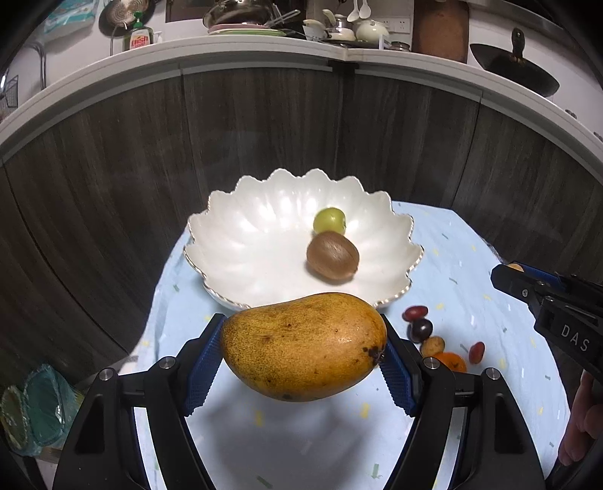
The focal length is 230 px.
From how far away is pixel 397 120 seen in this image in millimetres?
466

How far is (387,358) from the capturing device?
0.288ft

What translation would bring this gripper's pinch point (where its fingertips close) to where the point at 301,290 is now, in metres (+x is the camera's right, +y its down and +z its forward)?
(0.004, 0.005, 0.141)

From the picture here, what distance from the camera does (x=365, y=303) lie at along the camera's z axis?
99 millimetres

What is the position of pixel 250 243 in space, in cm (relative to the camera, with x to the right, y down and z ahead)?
(-7.0, -1.8, 32.8)

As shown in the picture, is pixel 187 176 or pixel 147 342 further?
pixel 187 176

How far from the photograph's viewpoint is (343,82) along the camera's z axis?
20.28 inches

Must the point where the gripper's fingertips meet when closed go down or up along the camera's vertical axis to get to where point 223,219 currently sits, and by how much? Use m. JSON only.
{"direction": "up", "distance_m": 0.086}

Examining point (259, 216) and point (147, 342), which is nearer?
point (147, 342)

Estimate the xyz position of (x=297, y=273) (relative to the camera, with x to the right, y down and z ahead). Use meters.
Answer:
(-0.002, 0.022, 0.291)

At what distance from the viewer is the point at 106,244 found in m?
0.358

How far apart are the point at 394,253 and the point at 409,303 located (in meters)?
0.067

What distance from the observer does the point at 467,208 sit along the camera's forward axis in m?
0.428

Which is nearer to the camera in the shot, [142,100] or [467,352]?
[467,352]

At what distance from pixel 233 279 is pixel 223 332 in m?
0.172

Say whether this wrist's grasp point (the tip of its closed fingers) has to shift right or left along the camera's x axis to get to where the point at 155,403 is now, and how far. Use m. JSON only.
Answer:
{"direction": "left", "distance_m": 0.044}

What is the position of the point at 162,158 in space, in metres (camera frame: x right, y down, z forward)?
(-0.261, -0.188, 0.363)

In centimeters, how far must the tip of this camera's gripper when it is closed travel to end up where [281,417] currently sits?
11.6

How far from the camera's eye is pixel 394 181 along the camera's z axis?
56.5 cm

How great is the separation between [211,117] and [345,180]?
29.4 cm

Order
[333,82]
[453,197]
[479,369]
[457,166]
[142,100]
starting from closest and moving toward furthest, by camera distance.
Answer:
[479,369] → [142,100] → [457,166] → [453,197] → [333,82]

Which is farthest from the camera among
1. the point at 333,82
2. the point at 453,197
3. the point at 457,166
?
the point at 333,82

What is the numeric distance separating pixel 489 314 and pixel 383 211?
0.740ft

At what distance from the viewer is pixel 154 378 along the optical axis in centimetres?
6.1

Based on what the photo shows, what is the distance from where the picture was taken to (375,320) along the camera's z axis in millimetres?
91

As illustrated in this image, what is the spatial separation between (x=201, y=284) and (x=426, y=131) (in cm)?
55.2

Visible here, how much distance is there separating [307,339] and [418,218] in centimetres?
41.1
